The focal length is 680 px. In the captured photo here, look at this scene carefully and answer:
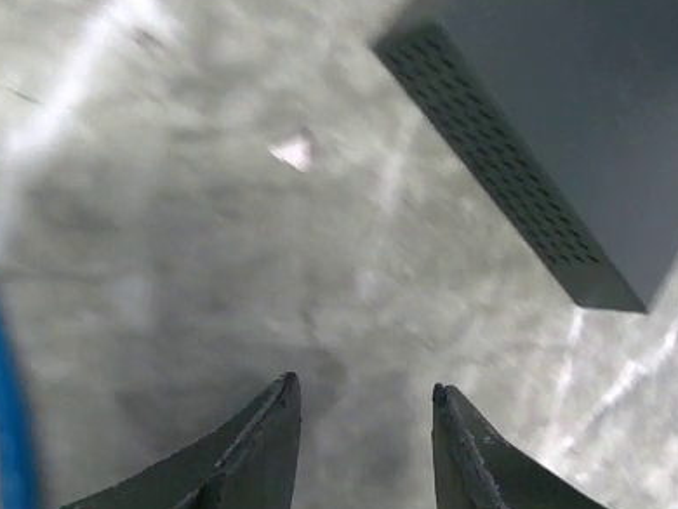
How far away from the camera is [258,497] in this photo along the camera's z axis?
10.6cm

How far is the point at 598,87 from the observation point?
165 millimetres

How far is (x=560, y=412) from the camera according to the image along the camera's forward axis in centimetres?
19.8

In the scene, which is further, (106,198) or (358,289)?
(358,289)

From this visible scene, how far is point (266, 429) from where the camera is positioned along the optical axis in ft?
0.37

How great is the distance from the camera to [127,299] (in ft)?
0.45

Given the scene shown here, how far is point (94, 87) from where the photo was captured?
0.13 metres

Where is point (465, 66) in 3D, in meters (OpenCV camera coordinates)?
(0.027, -0.040, 0.147)

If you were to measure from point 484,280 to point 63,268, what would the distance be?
0.10m

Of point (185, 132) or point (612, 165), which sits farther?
point (612, 165)

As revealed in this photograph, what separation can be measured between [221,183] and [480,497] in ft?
0.29

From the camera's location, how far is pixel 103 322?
13.3cm

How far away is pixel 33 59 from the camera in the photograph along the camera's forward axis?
127 millimetres

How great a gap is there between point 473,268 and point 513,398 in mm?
41

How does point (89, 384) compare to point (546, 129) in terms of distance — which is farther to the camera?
point (546, 129)

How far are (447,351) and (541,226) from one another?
4.2cm

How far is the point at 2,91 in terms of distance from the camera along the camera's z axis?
0.12m

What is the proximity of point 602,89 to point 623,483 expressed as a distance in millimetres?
130

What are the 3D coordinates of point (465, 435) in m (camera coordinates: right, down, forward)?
(0.020, 0.029, 0.106)

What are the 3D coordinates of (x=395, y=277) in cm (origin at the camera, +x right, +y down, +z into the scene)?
(1.4, 0.6, 16.7)

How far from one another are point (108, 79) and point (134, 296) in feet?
0.14
